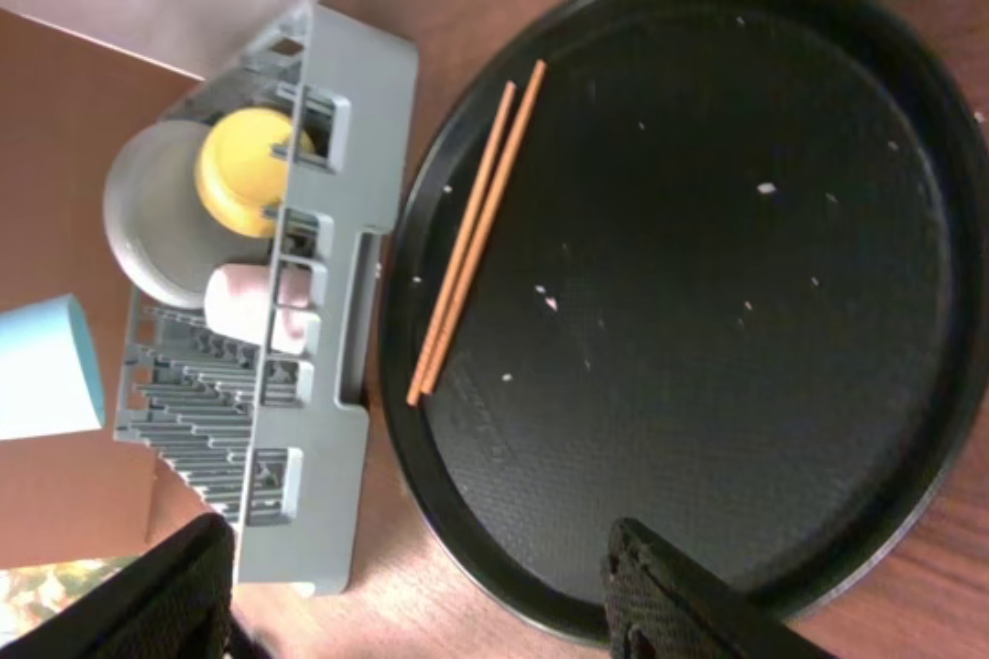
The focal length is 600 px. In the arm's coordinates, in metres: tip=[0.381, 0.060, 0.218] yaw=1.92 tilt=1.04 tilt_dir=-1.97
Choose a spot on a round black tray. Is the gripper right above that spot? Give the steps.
Round black tray: at (715, 381)
Going straight down, the gripper lands at: (856, 491)
Gap right in the picture ≈ -0.052 m
Gap up in the picture ≈ 0.048 m
Picture right, in the arm's axes = (cos(yaw), sin(yaw)) = (cos(1.92), sin(1.92)) = (-0.342, 0.940)
Picture up, in the arm's axes = (-sin(yaw), cos(yaw)) = (-0.940, -0.342)
Move = gap right × picture right + gap up × picture up = -0.052 × (-0.342, 0.940) + 0.048 × (-0.940, -0.342) = (-0.027, -0.065) m
Target = tip + move = (0.381, 0.060) + (-0.027, -0.065) = (0.354, -0.005) m
Distance to move = √((-0.027)² + (-0.065)²) = 0.070 m
Lined up (within 0.02 m)? 0.070 ≥ 0.02, so no
